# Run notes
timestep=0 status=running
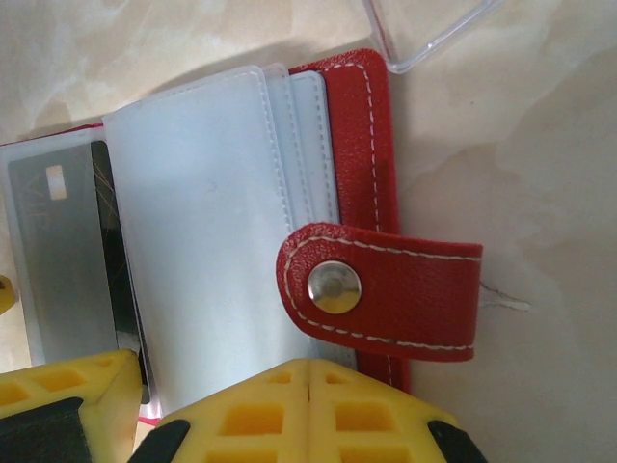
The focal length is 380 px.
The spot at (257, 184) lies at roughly 8.7 cm from the camera.
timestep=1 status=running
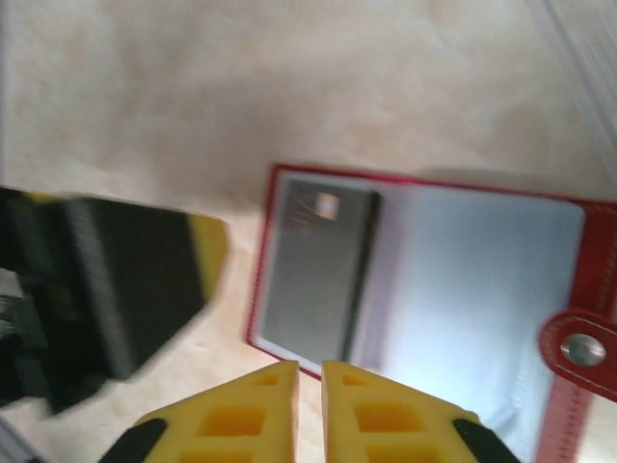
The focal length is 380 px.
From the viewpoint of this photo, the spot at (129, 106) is 31.4 cm away.
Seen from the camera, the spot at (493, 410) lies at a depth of 14.6 cm.
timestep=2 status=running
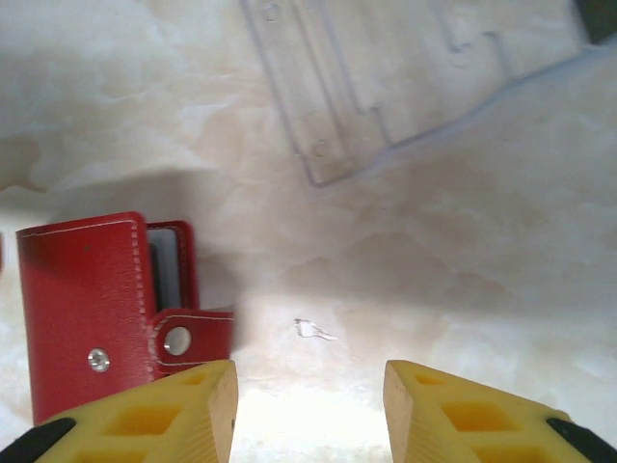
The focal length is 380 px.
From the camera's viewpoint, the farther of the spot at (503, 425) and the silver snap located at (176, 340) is the silver snap located at (176, 340).
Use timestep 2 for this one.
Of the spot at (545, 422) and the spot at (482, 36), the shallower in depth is the spot at (545, 422).
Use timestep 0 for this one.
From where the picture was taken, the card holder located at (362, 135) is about 7.9 cm away.
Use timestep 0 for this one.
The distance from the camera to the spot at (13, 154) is 13.5 cm.
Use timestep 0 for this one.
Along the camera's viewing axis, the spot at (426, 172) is 8.1 cm out.
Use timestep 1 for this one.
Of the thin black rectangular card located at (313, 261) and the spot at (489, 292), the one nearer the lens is the spot at (489, 292).
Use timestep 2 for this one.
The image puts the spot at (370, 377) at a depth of 15.6 cm.
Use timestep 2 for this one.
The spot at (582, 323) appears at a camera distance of 14.6 cm.
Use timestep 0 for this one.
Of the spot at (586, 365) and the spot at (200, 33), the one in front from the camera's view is the spot at (586, 365).
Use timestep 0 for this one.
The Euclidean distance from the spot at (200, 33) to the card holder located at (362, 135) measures 6.1 cm.
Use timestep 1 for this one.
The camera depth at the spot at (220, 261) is 14.7 cm.
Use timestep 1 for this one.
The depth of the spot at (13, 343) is 11.6 cm.
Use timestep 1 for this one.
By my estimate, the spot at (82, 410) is 35.4 cm from the camera.
